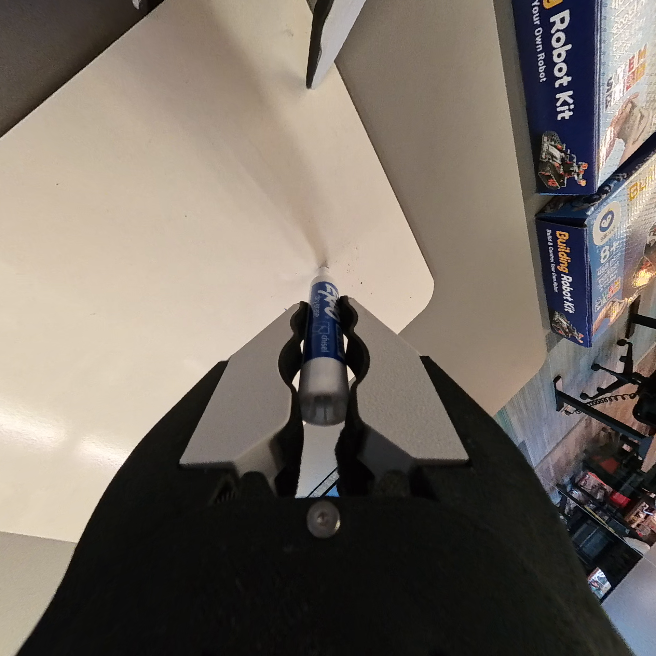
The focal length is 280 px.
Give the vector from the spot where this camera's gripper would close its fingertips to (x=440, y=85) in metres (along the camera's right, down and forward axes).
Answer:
(0.074, -0.142, 0.022)

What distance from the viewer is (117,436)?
17.3 centimetres

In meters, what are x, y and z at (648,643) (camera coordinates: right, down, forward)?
(2.514, 2.473, 2.155)

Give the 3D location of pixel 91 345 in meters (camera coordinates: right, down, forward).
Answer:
(-0.127, 0.010, 0.148)

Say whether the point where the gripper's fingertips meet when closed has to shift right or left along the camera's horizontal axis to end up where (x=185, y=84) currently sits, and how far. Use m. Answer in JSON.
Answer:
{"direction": "left", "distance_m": 0.063}

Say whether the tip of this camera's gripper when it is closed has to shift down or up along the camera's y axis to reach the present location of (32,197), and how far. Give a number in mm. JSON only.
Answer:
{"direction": "up", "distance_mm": 43}

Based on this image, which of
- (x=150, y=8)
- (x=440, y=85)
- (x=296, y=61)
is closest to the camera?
(x=150, y=8)

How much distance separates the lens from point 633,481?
3.43m

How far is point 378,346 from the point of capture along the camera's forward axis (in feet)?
0.33

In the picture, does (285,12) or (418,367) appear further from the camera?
(285,12)

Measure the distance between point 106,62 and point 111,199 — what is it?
52mm

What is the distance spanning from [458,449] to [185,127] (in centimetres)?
17.1

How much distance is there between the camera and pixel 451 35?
16.7 centimetres

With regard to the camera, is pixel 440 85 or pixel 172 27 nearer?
pixel 172 27

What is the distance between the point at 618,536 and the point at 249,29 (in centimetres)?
517.3

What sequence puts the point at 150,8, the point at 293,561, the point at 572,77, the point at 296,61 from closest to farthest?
1. the point at 293,561
2. the point at 150,8
3. the point at 296,61
4. the point at 572,77

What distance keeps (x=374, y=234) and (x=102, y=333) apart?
0.577 feet

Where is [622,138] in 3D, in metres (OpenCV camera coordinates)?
(0.269, -0.173, 0.251)

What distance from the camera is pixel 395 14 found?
149mm

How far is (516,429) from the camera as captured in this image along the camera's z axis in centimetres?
246.3

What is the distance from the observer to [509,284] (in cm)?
29.0

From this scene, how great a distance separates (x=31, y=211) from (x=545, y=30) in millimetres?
354

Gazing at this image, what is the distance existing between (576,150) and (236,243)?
31.3 cm

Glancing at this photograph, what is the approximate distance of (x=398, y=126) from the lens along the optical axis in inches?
6.87

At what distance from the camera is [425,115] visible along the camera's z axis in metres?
0.18

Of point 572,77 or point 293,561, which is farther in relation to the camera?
point 572,77

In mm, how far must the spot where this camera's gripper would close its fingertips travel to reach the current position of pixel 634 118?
340
